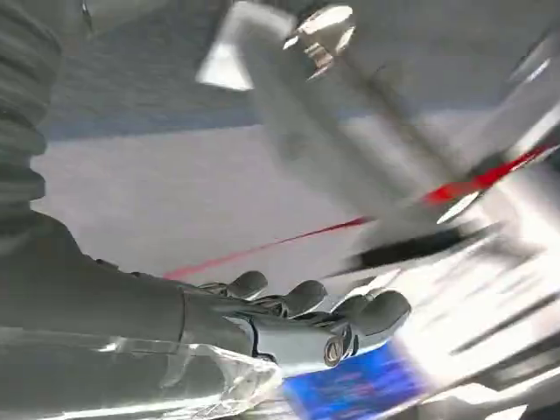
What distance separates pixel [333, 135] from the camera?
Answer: Around 105.2 cm.
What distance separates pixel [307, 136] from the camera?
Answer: Maybe 108.1 cm.
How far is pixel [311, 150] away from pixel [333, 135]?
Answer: The distance is about 7.4 cm.
